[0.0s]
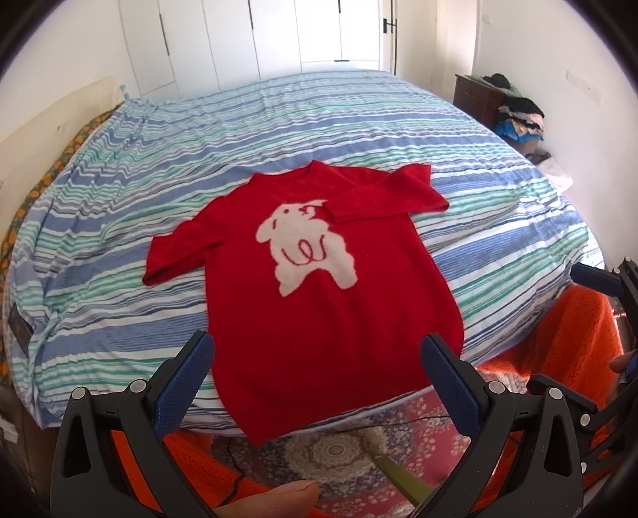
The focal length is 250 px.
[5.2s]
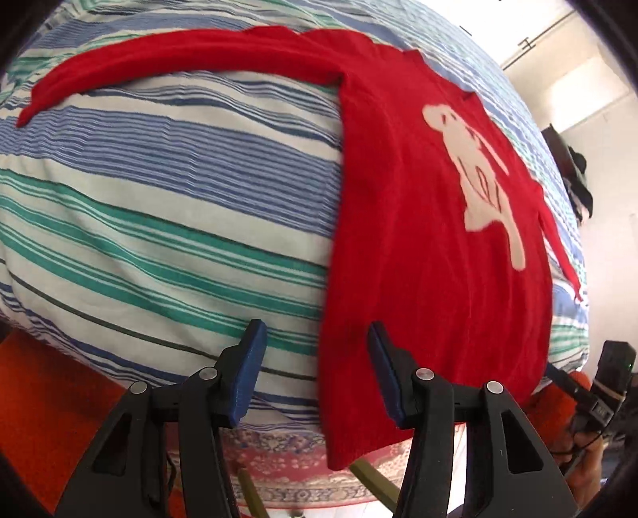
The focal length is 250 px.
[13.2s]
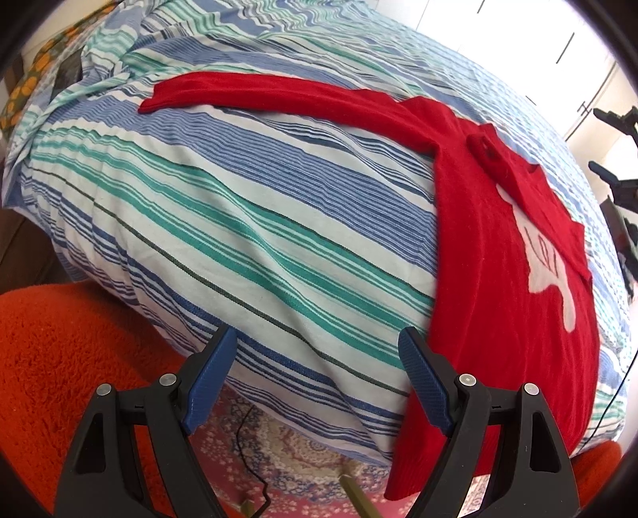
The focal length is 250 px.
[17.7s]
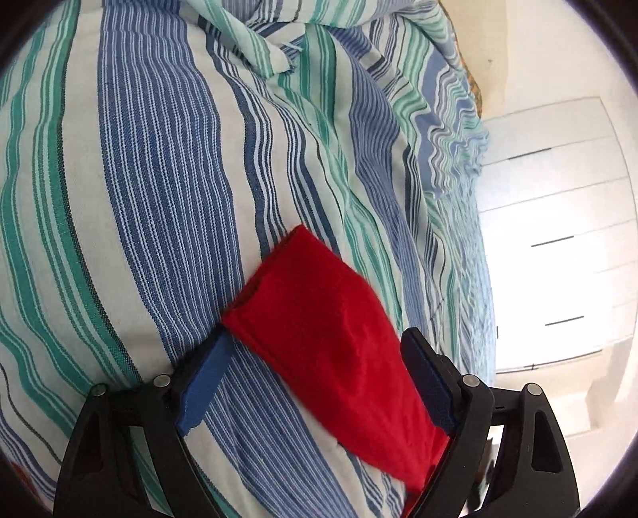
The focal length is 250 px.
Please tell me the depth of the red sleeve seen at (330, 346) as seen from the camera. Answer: 4.5 inches
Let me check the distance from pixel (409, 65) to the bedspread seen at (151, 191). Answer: 12.8 inches
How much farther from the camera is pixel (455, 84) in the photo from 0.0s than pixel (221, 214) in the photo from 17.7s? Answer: 79.8 inches
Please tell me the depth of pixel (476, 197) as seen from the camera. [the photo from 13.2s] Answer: 7.2 inches
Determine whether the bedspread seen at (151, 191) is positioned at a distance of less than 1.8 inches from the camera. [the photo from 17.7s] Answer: no
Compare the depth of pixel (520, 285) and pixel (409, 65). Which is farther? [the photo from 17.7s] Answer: pixel (520, 285)
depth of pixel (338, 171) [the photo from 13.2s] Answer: 6.7 inches
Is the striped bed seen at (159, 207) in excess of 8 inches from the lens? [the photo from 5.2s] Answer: no
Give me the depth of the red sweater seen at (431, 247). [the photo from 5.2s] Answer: 5.8 inches
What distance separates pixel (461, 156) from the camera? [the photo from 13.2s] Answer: 8.7 inches
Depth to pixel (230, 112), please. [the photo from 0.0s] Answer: 35.7 inches
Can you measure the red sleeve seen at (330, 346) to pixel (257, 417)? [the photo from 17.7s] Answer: 1.9 inches
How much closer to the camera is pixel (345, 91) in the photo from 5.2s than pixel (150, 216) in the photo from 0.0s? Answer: 12.7 inches
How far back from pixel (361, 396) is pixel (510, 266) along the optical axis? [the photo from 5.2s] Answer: 2.4 inches
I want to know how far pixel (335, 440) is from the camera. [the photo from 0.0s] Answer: 22.5 inches
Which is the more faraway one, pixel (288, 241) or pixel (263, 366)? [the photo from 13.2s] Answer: pixel (288, 241)
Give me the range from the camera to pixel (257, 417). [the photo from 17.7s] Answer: 3.3 inches
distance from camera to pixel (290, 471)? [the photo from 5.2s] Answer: 18.8 inches
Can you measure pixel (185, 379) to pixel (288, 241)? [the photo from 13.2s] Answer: 3.5 inches
